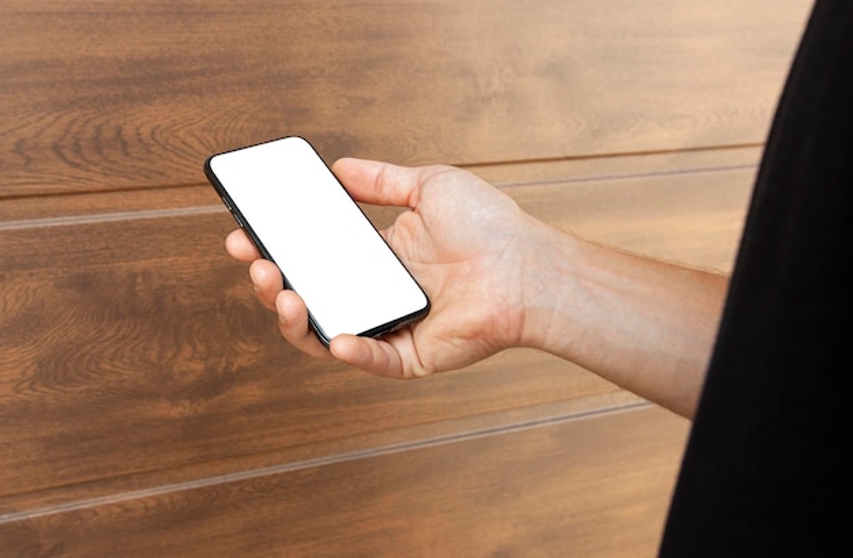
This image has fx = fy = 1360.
Does the gap between the lens and the mobile phone at (316, 237) exceed 24 inches? Write 1 for yes and 0 for no. Answer: 1
Tell me how far into the scene the surface at (438, 41) sits, measured from the camera. Roughly is fine. Don't use digits. Answer: Thirty-seven inches.
I need to know which of the surface at (638, 421) and the surface at (81, 389) is farther from the camera. Answer: The surface at (638, 421).
From where this photo was taken, how far away is the surface at (185, 309)? Roughly is fine. Don't use digits. Answer: Thirty-six inches.
